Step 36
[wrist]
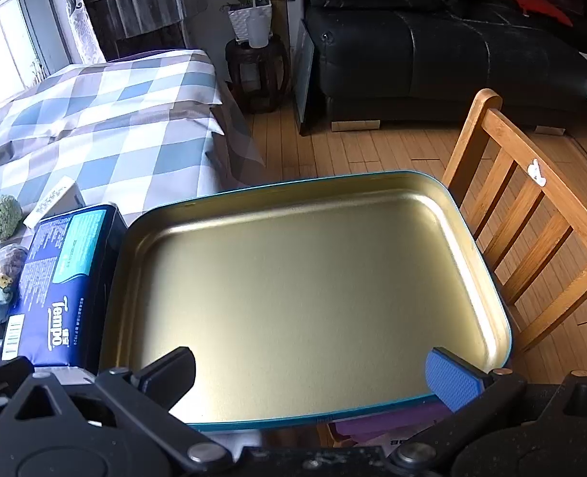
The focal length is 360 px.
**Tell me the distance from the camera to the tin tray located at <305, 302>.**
about 0.283 m

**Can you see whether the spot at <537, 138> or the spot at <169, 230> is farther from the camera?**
the spot at <537, 138>

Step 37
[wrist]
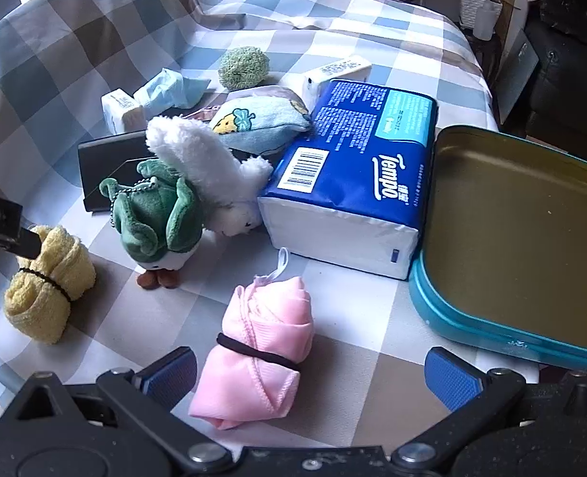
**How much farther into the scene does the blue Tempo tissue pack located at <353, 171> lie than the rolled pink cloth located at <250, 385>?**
about 0.054 m

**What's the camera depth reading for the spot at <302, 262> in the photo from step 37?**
about 0.250 m

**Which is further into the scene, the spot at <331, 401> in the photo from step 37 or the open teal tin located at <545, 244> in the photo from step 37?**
the open teal tin located at <545, 244> in the photo from step 37

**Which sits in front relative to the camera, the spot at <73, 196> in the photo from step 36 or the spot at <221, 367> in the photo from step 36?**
the spot at <221, 367> in the photo from step 36

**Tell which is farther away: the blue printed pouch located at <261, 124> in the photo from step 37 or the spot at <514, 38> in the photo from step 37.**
the spot at <514, 38> in the photo from step 37

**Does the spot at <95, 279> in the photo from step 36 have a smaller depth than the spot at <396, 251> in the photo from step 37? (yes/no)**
no

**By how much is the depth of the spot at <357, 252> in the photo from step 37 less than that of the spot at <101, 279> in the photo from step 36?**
0.035 m

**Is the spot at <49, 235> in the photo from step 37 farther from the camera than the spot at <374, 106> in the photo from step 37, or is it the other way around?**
the spot at <374, 106> in the photo from step 37

